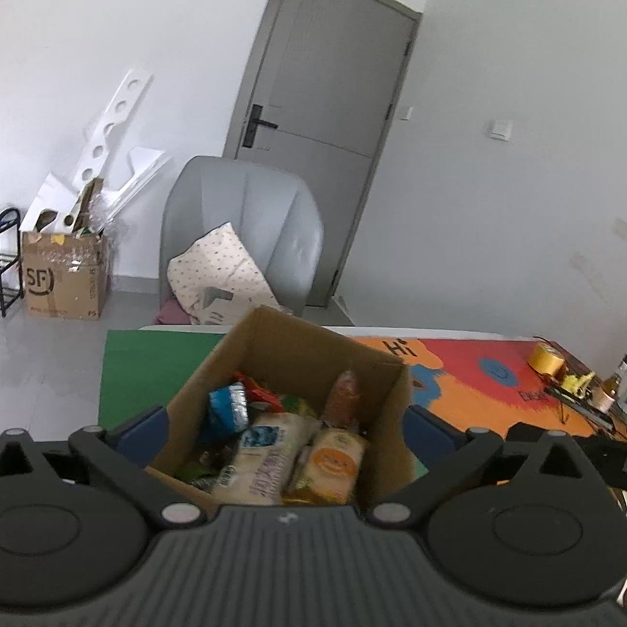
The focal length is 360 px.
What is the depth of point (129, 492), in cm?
6.3
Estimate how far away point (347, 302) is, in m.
2.179
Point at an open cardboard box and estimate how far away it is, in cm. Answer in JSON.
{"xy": [320, 347], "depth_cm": 33.1}
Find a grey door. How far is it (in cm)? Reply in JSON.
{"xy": [324, 87], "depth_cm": 161.3}
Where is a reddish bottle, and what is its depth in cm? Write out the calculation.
Location: (344, 396)
Edges: (326, 398), (359, 399)
Size in pixels = sqrt((359 - 326)**2 + (399 - 398)**2) = 33 px
Actual size ~ 3.0 cm
Distance from the camera = focal length * actual size / size in pixels = 360 * 3.0 / 33 = 32.7 cm
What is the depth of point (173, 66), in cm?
133.3
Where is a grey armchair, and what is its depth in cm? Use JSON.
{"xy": [242, 212], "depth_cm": 103.3}
